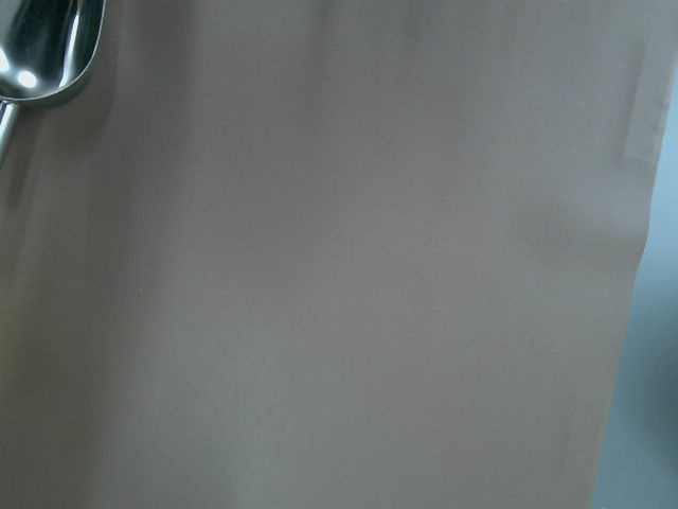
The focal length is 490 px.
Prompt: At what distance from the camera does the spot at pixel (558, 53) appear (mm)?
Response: 407

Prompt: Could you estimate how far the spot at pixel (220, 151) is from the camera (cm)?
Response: 38.8

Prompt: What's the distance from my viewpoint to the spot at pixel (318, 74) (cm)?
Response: 39.0

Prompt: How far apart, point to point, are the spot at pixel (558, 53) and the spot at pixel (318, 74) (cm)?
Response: 20.1

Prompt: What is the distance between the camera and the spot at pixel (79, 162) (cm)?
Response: 37.9

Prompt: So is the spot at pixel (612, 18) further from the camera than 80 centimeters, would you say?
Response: No.

